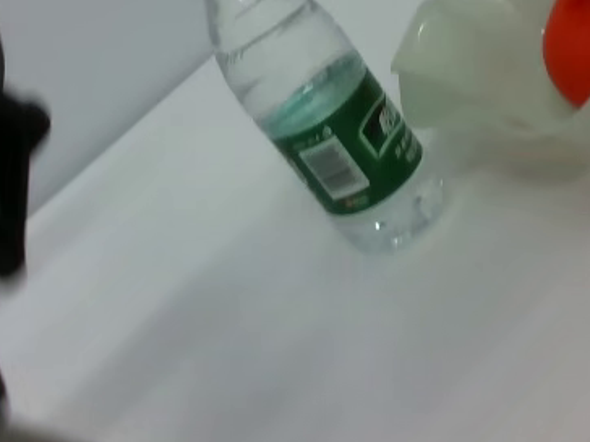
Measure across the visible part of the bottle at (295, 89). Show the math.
True size ~ 5.6 cm
Edges: (255, 118), (353, 49)
Size in pixels = sqrt((353 - 255)**2 + (118 - 49)**2) = 120 px
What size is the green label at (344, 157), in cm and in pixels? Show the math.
True size ~ 5.5 cm
Edges: (308, 184), (401, 117)
Size in pixels = sqrt((401 - 308)**2 + (184 - 117)**2) = 115 px
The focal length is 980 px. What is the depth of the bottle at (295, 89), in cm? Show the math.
Depth = focal length * true size / size in pixels = 980 * 5.6 / 120 = 45.7 cm
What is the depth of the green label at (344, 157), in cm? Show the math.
Depth = focal length * true size / size in pixels = 980 * 5.5 / 115 = 46.9 cm
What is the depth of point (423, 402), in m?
0.39
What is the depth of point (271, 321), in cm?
49.9
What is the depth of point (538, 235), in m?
0.43
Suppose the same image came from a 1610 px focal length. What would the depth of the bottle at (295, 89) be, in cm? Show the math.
Depth = focal length * true size / size in pixels = 1610 * 5.6 / 120 = 75.1 cm
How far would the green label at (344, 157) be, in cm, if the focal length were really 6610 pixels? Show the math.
Depth = focal length * true size / size in pixels = 6610 * 5.5 / 115 = 316.1 cm
